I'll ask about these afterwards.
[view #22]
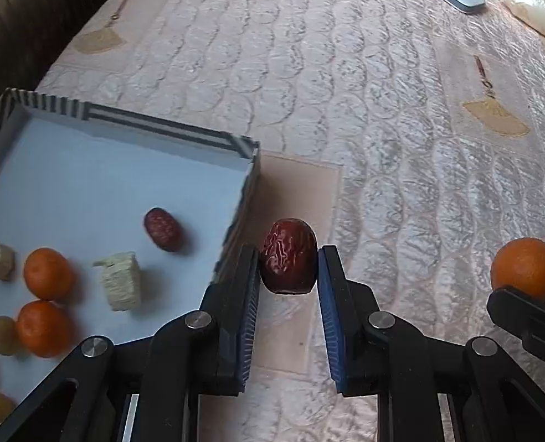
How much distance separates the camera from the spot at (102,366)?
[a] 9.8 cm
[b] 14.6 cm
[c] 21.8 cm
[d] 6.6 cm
[d] 6.6 cm
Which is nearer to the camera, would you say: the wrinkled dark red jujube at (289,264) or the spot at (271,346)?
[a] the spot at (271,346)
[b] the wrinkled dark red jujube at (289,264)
[b] the wrinkled dark red jujube at (289,264)
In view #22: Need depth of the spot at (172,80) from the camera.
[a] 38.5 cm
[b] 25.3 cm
[b] 25.3 cm
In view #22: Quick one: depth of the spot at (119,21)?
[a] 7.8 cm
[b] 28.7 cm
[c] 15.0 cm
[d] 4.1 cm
[b] 28.7 cm
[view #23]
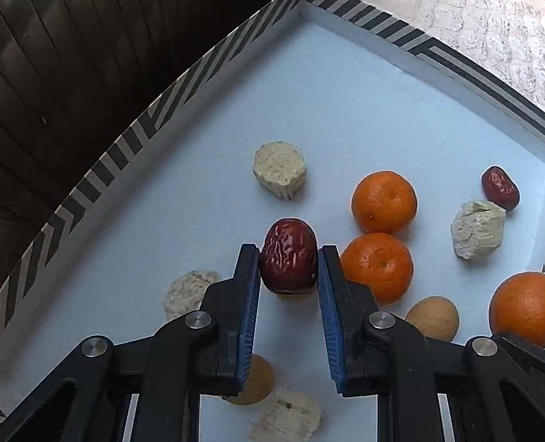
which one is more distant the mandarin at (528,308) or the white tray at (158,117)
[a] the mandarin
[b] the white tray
[b] the white tray
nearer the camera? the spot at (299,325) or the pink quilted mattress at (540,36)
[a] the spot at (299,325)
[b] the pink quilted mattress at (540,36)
[a] the spot at (299,325)
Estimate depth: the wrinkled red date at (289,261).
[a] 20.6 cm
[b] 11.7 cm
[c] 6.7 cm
[b] 11.7 cm
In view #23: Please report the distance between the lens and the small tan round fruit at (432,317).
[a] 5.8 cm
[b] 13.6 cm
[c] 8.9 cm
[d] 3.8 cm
[b] 13.6 cm
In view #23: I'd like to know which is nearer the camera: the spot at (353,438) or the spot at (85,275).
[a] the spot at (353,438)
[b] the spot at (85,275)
[a] the spot at (353,438)
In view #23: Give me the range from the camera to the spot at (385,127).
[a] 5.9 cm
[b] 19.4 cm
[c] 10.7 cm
[b] 19.4 cm
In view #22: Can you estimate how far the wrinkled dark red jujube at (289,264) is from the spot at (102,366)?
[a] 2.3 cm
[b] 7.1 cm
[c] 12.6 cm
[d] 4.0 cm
[b] 7.1 cm
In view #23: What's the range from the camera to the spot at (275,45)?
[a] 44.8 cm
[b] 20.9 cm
[b] 20.9 cm
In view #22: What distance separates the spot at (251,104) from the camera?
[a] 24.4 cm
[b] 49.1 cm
[a] 24.4 cm
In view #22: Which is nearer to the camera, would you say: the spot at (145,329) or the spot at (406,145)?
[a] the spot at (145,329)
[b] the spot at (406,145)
[a] the spot at (145,329)
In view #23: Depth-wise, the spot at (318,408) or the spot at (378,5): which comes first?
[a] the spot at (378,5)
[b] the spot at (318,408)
[b] the spot at (318,408)
